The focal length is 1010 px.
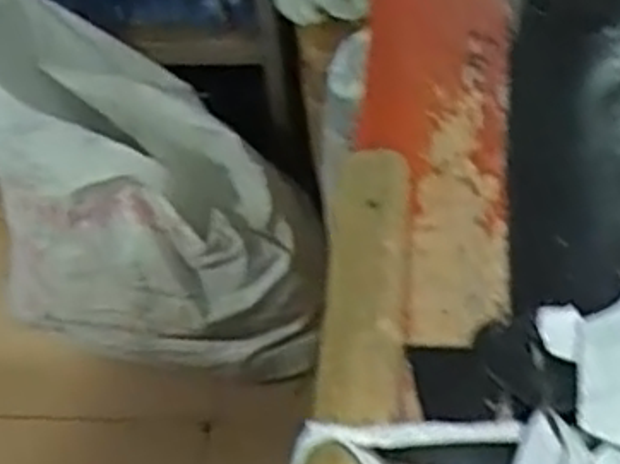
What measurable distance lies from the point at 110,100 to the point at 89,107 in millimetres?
38

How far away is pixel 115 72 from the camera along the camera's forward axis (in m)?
1.746

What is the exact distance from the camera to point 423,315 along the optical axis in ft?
1.958

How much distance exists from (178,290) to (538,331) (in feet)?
3.742

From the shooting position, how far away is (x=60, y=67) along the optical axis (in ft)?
5.748

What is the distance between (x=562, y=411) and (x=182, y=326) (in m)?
1.189

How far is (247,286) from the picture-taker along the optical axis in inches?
65.50

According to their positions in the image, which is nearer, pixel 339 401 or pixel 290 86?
pixel 339 401

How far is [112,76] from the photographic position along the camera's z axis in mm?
1744

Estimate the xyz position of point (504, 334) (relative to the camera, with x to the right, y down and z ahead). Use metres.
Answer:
(0.110, 0.058, 0.568)

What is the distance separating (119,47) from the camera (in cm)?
173.3

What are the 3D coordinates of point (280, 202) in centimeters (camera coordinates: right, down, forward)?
(-5.3, -5.3, 182.0)

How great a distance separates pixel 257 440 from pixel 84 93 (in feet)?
2.208

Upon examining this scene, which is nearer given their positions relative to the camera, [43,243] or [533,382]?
[533,382]

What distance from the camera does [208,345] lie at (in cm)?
177.3

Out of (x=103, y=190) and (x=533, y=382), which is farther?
(x=103, y=190)

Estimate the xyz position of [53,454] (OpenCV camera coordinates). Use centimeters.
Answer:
(-43.5, 37.7, 180.7)

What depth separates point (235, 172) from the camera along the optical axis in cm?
172.0

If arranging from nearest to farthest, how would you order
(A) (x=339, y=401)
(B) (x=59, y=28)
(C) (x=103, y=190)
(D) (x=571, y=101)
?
(A) (x=339, y=401) < (D) (x=571, y=101) < (C) (x=103, y=190) < (B) (x=59, y=28)

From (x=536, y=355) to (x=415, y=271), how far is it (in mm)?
91

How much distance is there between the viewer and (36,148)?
1.507 meters

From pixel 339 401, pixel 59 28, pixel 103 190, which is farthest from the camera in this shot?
pixel 59 28

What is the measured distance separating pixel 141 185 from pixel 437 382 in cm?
103.9
